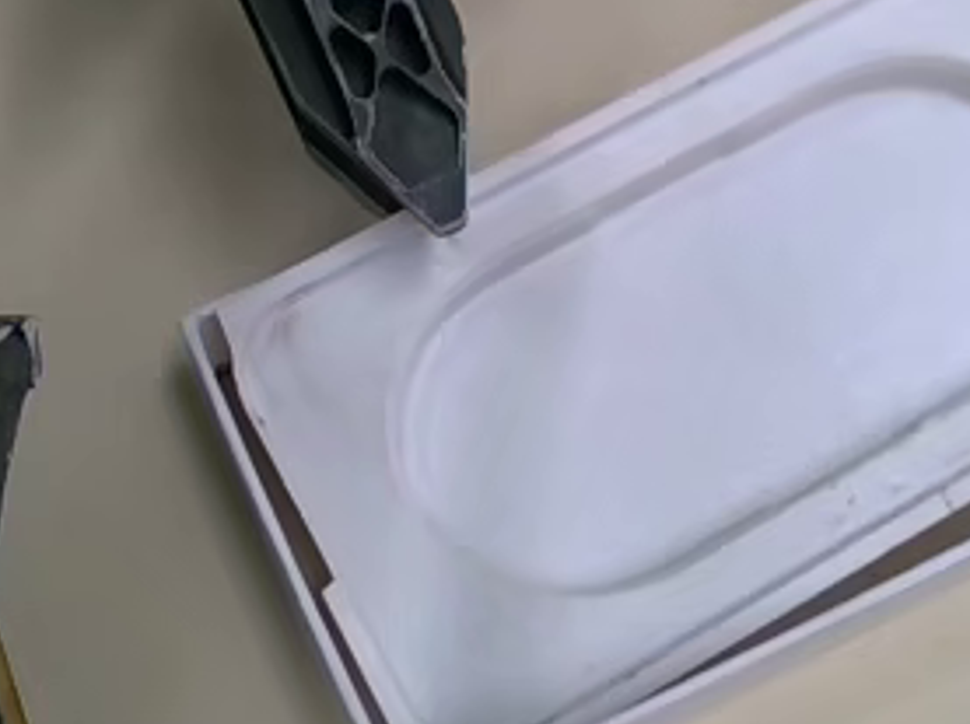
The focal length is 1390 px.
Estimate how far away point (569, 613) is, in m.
0.22
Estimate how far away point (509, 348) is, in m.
0.24
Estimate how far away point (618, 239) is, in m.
0.24
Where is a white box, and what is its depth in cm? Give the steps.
Position in the image: (341, 627)
Edge pixels: (631, 92), (894, 602)
Size in pixels = sqrt((894 - 631)**2 + (602 - 92)**2) = 574 px
True size ~ 9.6 cm
Distance from the camera = focal length * true size / size in pixels = 1390 * 9.6 / 574 = 23.2 cm
